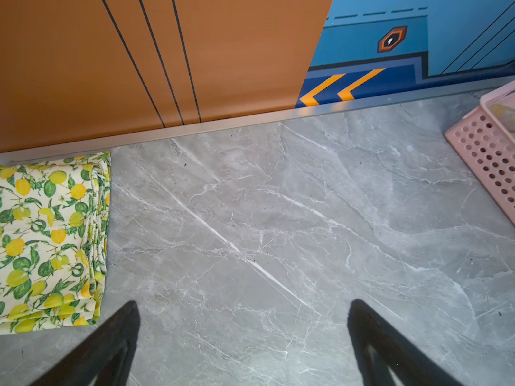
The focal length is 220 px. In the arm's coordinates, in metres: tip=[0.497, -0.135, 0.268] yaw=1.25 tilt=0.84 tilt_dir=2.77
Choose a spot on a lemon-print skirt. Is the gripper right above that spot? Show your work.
Lemon-print skirt: pixel (35, 286)
Going straight down, the gripper lands at: (237, 288)
Error right in the image ≈ -0.282 m
Error up in the image ≈ 0.006 m
Image right, in the arm's axes = (cos(yaw), sin(yaw)) = (cos(1.25), sin(1.25)) = (0.315, 0.949)
Image up, in the arm's axes = (-sin(yaw), cos(yaw)) = (-0.949, 0.315)
Move = error right × image right + error up × image up = -0.282 × (0.315, 0.949) + 0.006 × (-0.949, 0.315) = (-0.095, -0.266) m
Target = tip + move = (0.497, -0.135) + (-0.095, -0.266) = (0.402, -0.401) m
Length of the move = √((-0.095)² + (-0.266)²) = 0.282 m
Lined up (within 0.02 m)? 0.282 ≥ 0.02, so no
